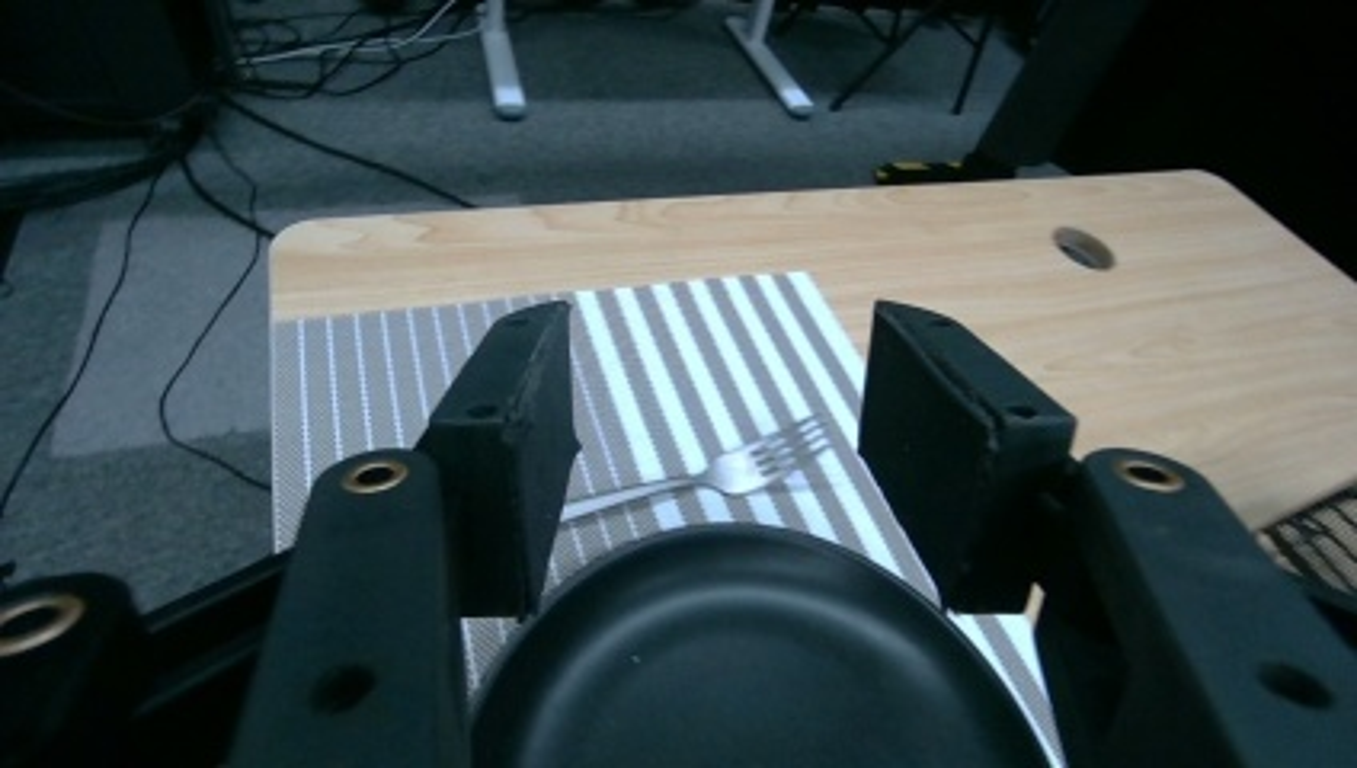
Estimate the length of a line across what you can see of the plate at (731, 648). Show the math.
Real size ~ 17.8 cm
Edges: (507, 646), (971, 646)
Size in pixels = 971 - 507 = 464 px
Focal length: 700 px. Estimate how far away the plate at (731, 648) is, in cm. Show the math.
Depth = focal length * real size / size in pixels = 700 * 17.8 / 464 = 26.9 cm
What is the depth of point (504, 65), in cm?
170.2
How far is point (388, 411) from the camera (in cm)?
32.1
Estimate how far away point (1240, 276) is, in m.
0.546
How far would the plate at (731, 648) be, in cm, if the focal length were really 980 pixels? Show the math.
Depth = focal length * real size / size in pixels = 980 * 17.8 / 464 = 37.6 cm
